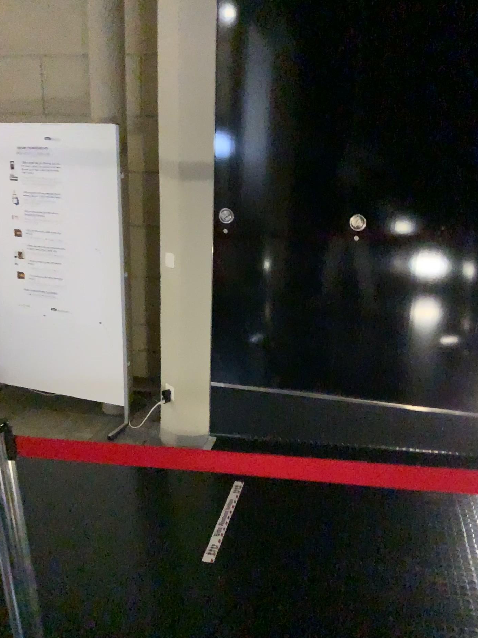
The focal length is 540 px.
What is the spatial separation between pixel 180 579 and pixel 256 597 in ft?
1.03

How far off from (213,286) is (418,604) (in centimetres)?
179

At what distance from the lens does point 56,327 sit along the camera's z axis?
3728mm

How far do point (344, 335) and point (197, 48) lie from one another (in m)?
1.66

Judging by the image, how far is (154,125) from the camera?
3.15 m

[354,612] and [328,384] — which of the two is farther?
[328,384]

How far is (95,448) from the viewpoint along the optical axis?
1.18m

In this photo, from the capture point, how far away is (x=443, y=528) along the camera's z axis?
7.85 feet

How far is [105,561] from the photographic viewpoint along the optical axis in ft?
7.36

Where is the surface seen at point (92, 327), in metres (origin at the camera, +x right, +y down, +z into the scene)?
(-0.97, 0.06, 3.61)

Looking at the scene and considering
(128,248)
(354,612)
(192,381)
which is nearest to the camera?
(354,612)

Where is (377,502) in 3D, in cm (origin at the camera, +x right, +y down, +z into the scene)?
(66, 87, 259)

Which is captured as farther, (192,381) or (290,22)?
(192,381)

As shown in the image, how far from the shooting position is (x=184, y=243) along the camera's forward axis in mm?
3022

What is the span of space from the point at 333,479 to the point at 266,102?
83.9 inches

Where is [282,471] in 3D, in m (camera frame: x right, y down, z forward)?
(0.09, 0.31, 1.13)

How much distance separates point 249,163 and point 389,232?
803 mm

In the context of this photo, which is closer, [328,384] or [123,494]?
[123,494]

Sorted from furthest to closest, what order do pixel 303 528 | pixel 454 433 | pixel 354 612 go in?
1. pixel 454 433
2. pixel 303 528
3. pixel 354 612

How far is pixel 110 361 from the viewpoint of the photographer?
367 cm

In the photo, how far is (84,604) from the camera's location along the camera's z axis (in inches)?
79.8

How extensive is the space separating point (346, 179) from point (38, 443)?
2.06 m

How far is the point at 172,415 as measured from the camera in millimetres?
3404
